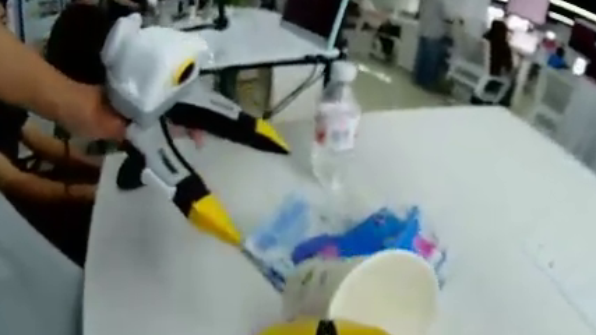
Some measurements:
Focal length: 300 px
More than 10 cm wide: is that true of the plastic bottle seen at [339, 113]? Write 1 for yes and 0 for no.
0
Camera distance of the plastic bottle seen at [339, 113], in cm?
Approximately 37.2 cm.
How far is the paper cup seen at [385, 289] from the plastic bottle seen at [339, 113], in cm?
Approximately 27.9 cm.
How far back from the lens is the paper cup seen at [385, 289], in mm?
Approximately 134 mm.
